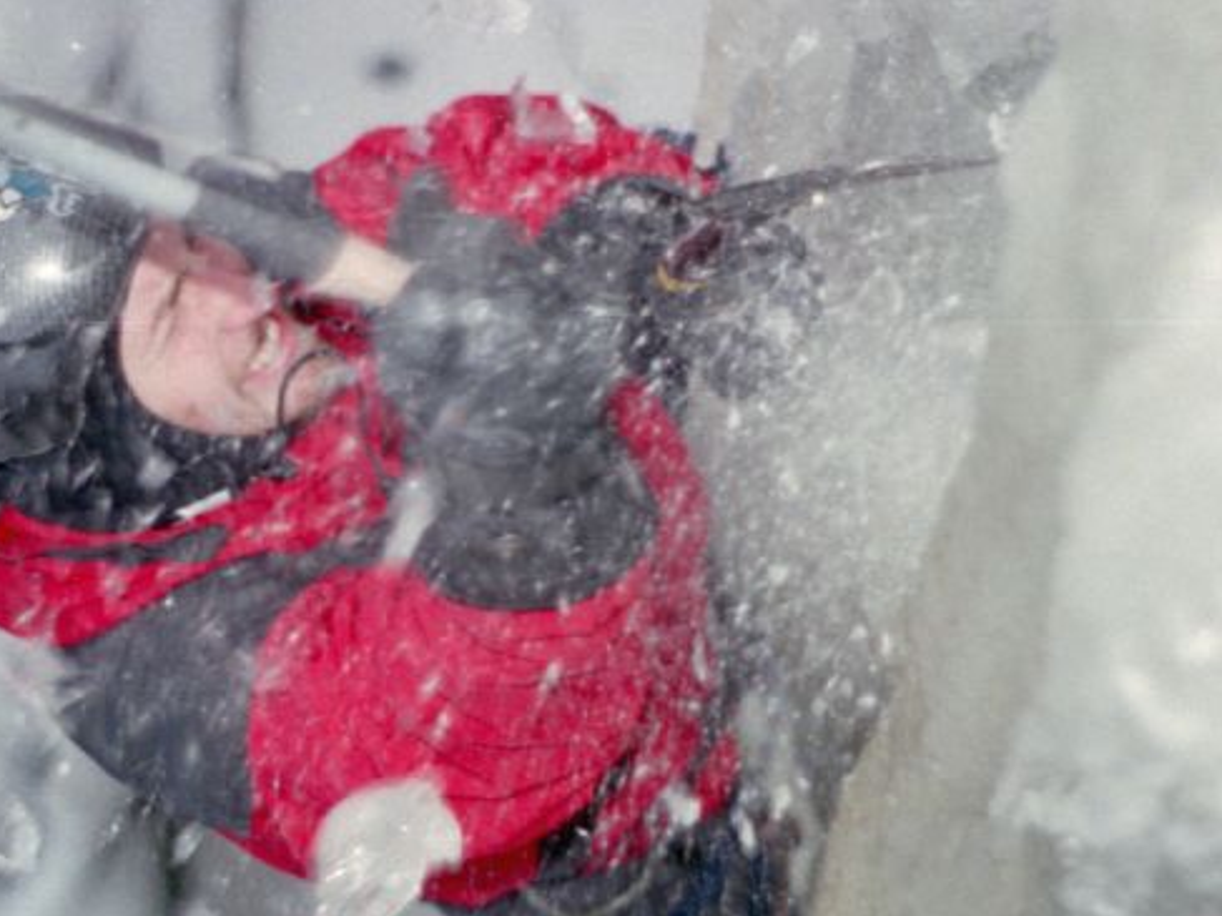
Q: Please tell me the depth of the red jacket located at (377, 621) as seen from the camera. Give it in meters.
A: 1.35
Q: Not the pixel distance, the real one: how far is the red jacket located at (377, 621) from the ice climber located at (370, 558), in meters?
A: 0.10
